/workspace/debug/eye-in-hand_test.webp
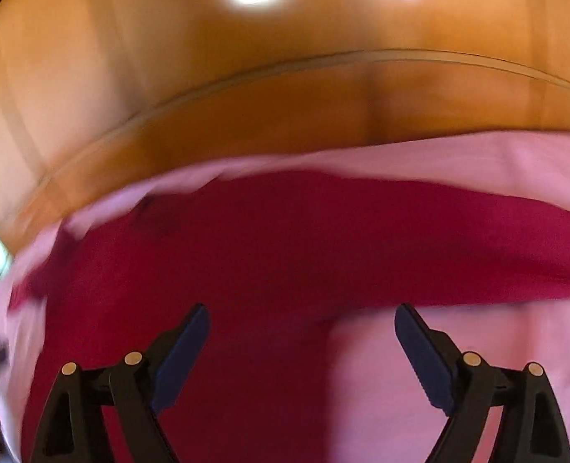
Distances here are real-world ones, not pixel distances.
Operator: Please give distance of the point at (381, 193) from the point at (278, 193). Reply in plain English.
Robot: Somewhere around 115 millimeters.
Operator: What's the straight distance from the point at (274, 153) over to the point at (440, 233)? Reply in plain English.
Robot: Estimated: 375 millimeters.
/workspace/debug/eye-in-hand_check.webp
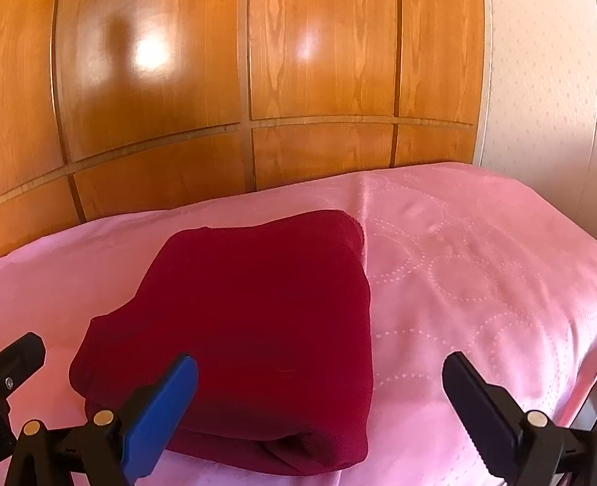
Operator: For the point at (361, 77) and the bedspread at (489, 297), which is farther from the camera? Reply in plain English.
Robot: The point at (361, 77) is farther.
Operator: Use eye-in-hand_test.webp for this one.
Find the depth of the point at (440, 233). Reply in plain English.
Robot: Estimated at 221 millimeters.
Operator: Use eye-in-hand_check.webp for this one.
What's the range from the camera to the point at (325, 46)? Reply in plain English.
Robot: The depth is 561 millimeters.
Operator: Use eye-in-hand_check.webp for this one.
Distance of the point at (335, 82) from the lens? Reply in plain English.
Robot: Around 610 millimeters.
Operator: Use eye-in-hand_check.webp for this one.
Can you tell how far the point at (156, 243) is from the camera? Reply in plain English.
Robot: About 431 millimeters from the camera.
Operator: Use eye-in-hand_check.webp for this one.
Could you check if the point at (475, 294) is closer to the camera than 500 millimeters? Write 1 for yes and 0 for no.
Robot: 1
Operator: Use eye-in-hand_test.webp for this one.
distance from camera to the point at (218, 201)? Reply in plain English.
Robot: I'd say 307 millimeters.
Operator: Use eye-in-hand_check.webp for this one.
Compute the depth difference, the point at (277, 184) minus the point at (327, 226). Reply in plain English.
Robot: The point at (277, 184) is farther by 374 millimeters.
